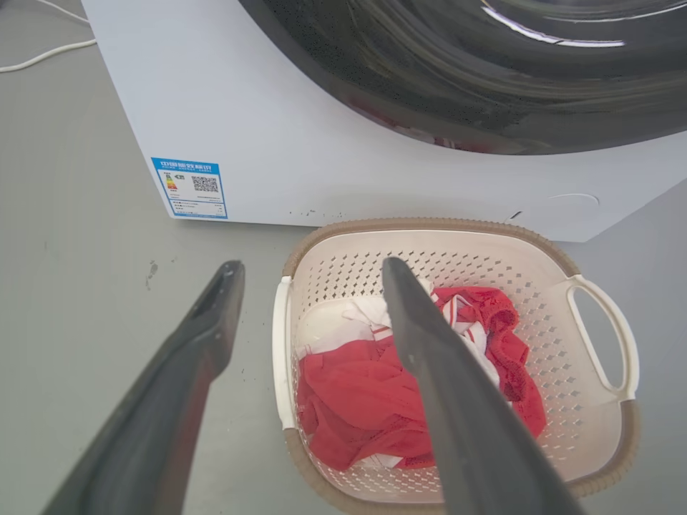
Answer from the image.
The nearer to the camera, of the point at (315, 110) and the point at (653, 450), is the point at (315, 110).
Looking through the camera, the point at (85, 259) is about 44.9 cm away.
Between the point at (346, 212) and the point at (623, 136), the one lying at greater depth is the point at (346, 212).
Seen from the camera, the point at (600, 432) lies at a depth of 32.2 cm.
